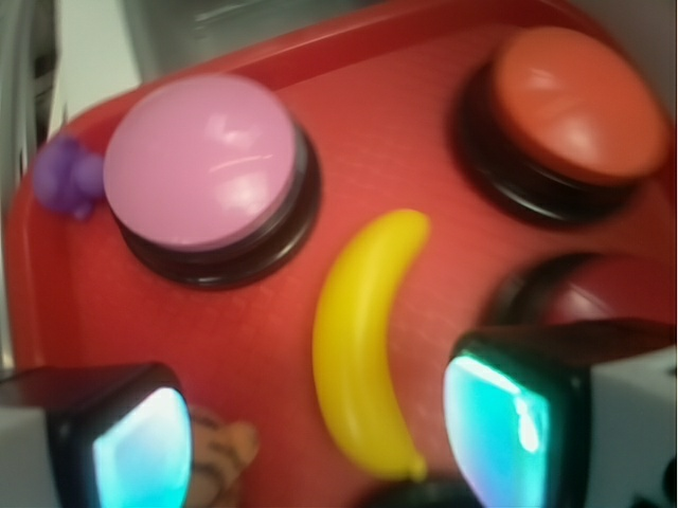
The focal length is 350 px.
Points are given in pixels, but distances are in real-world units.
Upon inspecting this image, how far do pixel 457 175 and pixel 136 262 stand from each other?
13.9 centimetres

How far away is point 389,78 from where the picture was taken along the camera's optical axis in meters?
0.164

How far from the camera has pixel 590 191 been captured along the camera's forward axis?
0.398ft

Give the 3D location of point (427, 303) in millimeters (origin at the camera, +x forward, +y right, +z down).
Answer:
(133, 40, 17)

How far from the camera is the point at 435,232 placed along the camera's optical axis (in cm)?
14.2

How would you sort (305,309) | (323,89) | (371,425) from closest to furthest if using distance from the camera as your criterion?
1. (371,425)
2. (305,309)
3. (323,89)

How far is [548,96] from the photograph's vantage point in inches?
4.68

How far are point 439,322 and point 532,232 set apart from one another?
0.056 meters

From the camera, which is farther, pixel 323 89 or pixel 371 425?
pixel 323 89

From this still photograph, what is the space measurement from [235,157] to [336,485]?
0.379 feet

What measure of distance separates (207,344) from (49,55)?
203mm

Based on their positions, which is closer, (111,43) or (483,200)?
(483,200)

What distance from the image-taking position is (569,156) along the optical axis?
115 millimetres

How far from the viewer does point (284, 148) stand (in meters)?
0.119

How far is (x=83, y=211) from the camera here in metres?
0.141

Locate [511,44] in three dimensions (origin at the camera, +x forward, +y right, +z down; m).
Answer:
(0.128, 0.073, -0.083)

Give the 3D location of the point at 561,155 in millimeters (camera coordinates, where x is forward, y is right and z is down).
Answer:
(115, 83, -36)

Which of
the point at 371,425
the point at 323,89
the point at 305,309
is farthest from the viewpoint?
the point at 323,89

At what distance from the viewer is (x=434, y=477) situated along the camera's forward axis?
0.109 m

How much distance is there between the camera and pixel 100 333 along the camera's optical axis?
0.432ft

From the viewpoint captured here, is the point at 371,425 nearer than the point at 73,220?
Yes

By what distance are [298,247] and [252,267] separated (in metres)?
0.019
